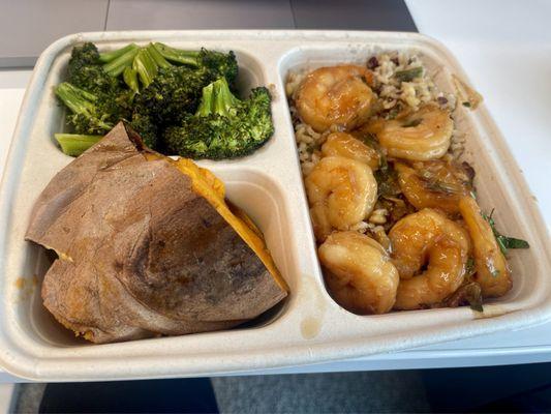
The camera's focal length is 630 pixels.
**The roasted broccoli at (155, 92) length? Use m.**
It's 0.115 meters long.

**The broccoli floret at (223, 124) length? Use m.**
It's 0.059 meters long.

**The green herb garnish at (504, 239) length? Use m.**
It's 0.029 meters long.

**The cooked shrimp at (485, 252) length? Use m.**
It's 0.051 meters long.

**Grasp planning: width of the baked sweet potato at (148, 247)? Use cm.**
Around 8.4 centimeters, I'd say.

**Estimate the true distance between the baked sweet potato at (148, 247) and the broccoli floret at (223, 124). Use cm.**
9.3 centimeters

